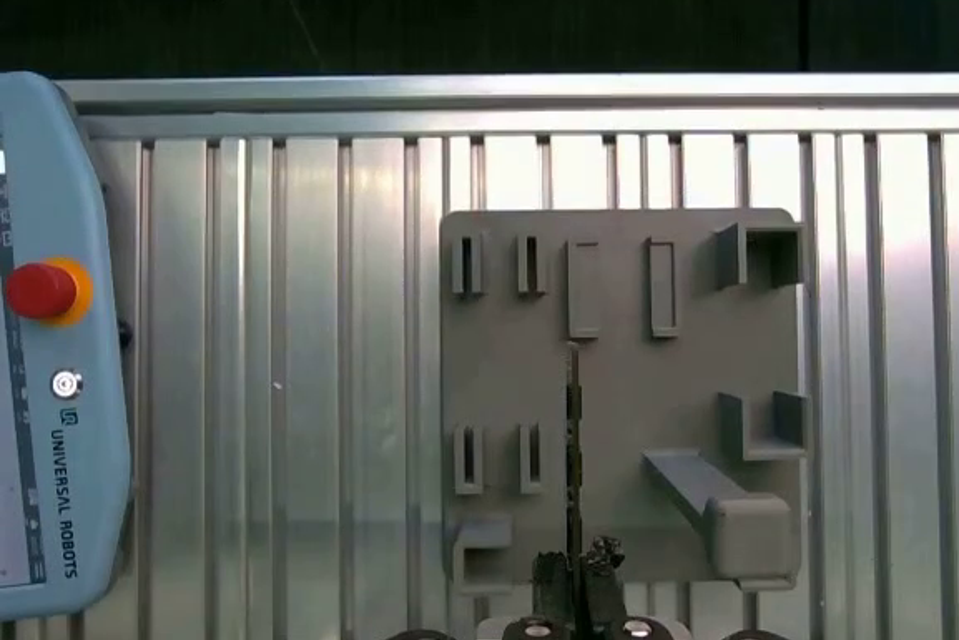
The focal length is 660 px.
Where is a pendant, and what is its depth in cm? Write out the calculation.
Pixel: (50, 398)
Edge pixels: (65, 95), (65, 614)
Size in the image = 614 - 95 = 519 px
Physical size ≈ 28.2 cm
Depth = focal length * physical size / size in the image = 660 * 28.2 / 519 = 35.9 cm
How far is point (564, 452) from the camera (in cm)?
37.5
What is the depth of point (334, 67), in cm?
124.9
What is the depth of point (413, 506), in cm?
38.5
